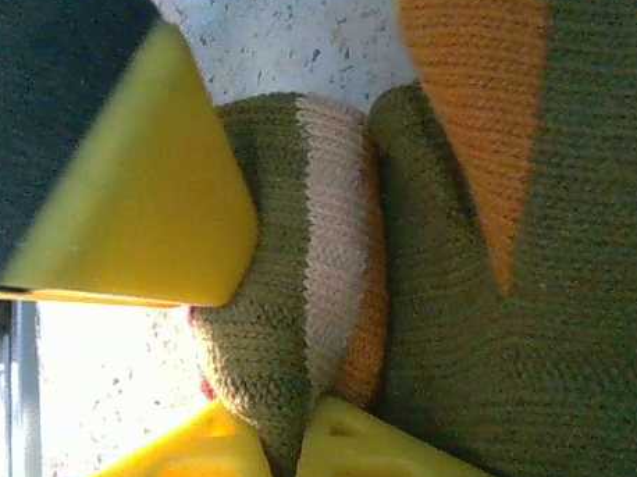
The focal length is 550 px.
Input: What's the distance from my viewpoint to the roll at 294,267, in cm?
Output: Measured from the camera, the roll at 294,267 is 8.3 cm away.
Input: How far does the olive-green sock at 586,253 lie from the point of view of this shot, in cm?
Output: The olive-green sock at 586,253 has a depth from the camera of 7.4 cm.
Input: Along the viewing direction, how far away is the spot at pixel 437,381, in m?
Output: The spot at pixel 437,381 lies at roughly 0.088 m from the camera.
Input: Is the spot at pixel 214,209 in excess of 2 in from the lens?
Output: Yep
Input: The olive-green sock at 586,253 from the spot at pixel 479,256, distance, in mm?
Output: The real-world distance between the olive-green sock at 586,253 and the spot at pixel 479,256 is approximately 15 mm.
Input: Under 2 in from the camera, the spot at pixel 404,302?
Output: Nope
